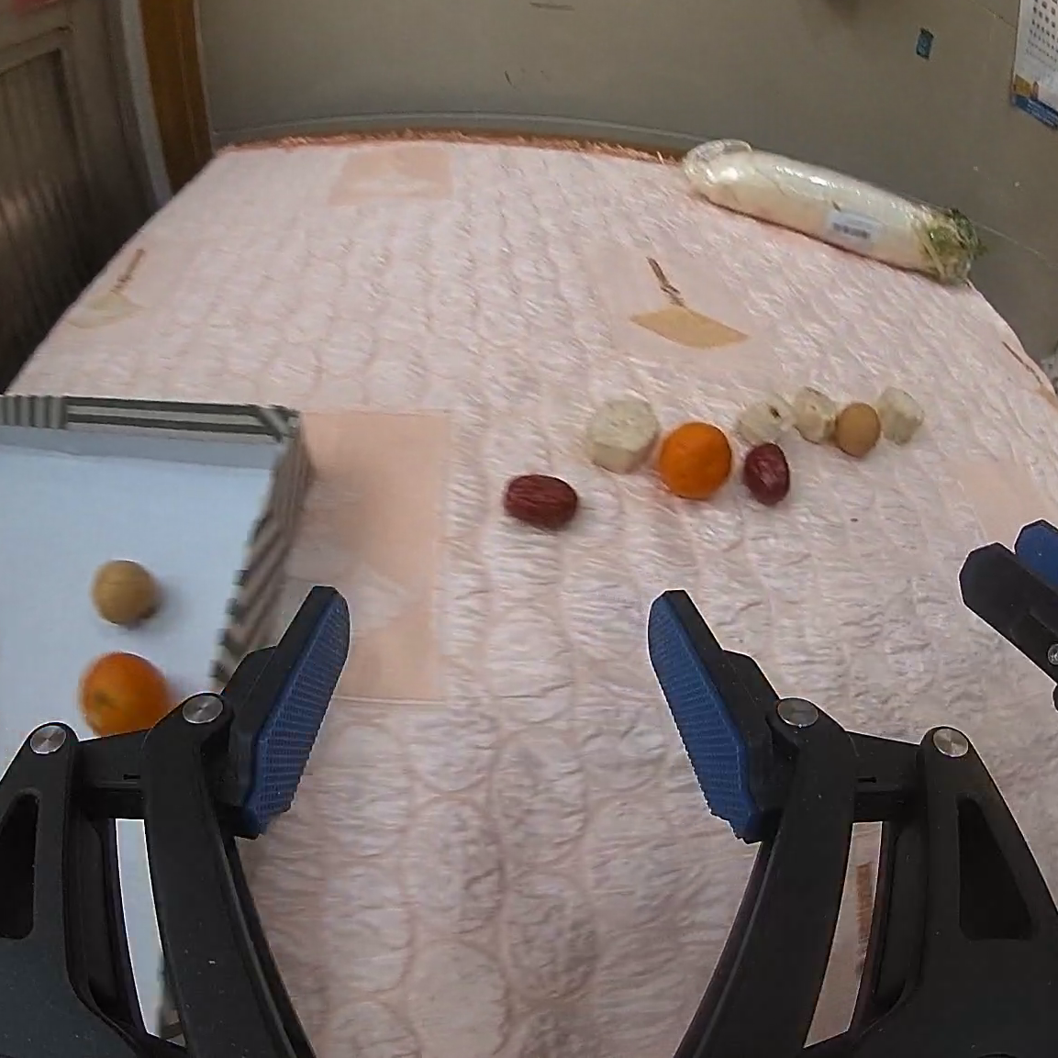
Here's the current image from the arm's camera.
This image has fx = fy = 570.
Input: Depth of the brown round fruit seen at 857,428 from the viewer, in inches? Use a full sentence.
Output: The distance from the camera to the brown round fruit seen at 857,428 is 9.7 in.
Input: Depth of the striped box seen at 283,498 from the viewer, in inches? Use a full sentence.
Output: The distance from the camera to the striped box seen at 283,498 is 7.6 in.
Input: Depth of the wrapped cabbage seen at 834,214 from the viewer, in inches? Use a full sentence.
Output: The distance from the camera to the wrapped cabbage seen at 834,214 is 15.7 in.
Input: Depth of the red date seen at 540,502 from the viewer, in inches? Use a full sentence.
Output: The distance from the camera to the red date seen at 540,502 is 8.3 in.
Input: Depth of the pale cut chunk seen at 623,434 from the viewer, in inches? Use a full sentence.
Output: The distance from the camera to the pale cut chunk seen at 623,434 is 9.2 in.
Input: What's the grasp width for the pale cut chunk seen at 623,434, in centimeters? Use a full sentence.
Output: The true width of the pale cut chunk seen at 623,434 is 2.9 cm.
